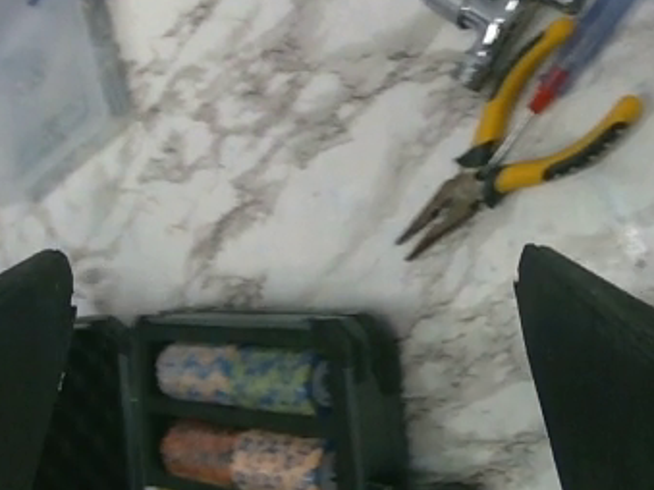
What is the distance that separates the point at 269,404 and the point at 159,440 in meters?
0.130

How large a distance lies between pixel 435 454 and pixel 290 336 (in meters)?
0.111

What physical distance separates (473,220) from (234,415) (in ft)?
0.647

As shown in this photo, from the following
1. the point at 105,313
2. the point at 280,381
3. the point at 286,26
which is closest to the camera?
the point at 280,381

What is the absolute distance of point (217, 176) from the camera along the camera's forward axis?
57.1 cm

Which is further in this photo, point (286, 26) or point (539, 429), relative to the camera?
point (286, 26)

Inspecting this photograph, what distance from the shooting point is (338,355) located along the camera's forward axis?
17.14 inches

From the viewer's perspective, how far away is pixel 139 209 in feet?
2.086

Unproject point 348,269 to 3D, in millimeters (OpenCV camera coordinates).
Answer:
(14, 15, 495)

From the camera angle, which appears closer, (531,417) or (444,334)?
(531,417)

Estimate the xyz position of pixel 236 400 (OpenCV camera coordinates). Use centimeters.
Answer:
(-5.6, 9.5, 48.1)

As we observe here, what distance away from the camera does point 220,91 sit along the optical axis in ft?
1.840

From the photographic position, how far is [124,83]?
635 mm

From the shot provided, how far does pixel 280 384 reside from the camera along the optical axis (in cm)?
44.8

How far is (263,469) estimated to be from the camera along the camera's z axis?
45.9 centimetres

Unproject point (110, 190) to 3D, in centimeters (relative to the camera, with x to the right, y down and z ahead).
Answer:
(-19.0, -4.9, 66.2)

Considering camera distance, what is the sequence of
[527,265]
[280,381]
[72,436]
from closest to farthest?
1. [527,265]
2. [280,381]
3. [72,436]

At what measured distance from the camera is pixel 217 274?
1.898 feet

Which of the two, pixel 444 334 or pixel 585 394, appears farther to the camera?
pixel 444 334

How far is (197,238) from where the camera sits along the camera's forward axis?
591 millimetres

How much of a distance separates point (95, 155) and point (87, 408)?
22.5cm

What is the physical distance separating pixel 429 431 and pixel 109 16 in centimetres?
43.8

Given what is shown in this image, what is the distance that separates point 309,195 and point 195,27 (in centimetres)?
17.4
